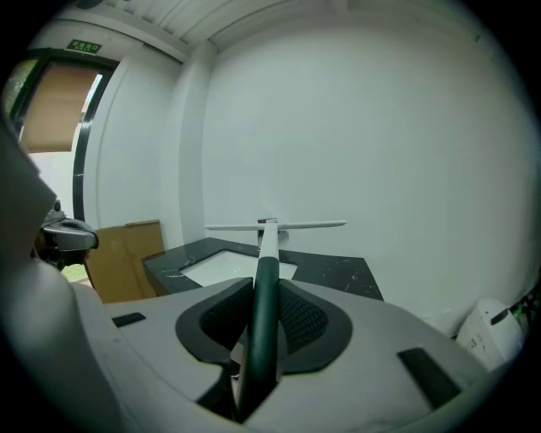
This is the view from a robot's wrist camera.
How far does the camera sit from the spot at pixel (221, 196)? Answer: 83 cm
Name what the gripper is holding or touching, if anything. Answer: The green handle of a T-shaped tool, like a squeegee
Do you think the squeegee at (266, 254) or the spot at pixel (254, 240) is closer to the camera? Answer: The squeegee at (266, 254)
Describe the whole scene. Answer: A wide-angle view shows a gripper in a white-walled room, with a T-shaped tool extending from it toward a black, marble-patterned surface with a white rectangle on it. A brown cardboard piece stands to the left near a window with a tan blind, and a green sign hangs above the window. A white object and some green leaves are at the right edge.
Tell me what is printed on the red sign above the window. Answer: The sign is green, not red; its lettering is too blurry to read.
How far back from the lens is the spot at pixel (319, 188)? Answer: 56 cm
